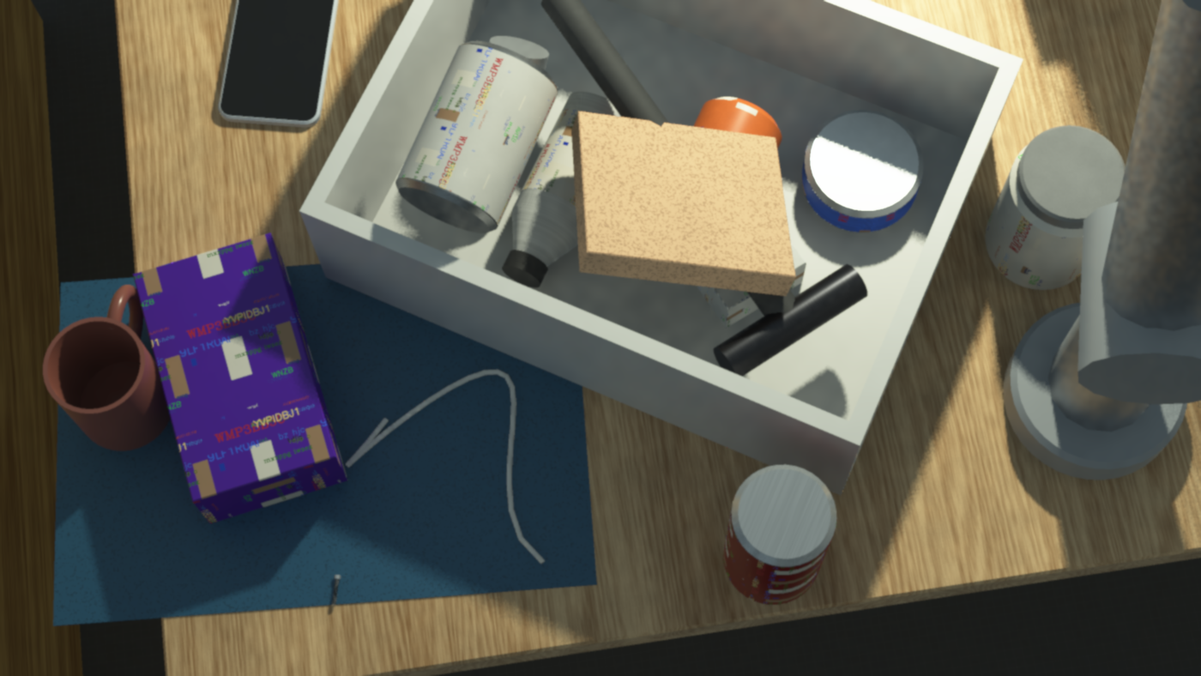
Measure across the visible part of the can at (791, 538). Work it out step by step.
True size ≈ 6.3 cm
Opposite edges: (729, 518), (826, 550)
Apparent size = √((826 - 729)² + (550 - 518)²) = 102 px
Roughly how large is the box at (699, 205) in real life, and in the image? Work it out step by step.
True size ≈ 14.6 cm
Opposite edges: (575, 191), (786, 215)
Apparent size = √((786 - 575)² + (215 - 191)²) = 212 px
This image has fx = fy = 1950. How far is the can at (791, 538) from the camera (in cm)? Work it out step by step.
Distance from the camera = focal length · true size / apparent size = 1950 · 6.3 / 102 = 120.4 cm
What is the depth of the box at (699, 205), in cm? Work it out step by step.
Distance from the camera = focal length · true size / apparent size = 1950 · 14.6 / 212 = 134.3 cm
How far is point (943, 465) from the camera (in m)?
1.356
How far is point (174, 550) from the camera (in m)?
1.343
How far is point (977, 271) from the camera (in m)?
1.405
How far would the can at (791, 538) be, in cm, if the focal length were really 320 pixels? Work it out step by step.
Distance from the camera = focal length · true size / apparent size = 320 · 6.3 / 102 = 19.8 cm
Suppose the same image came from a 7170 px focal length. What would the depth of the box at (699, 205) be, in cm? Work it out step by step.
Distance from the camera = focal length · true size / apparent size = 7170 · 14.6 / 212 = 493.8 cm
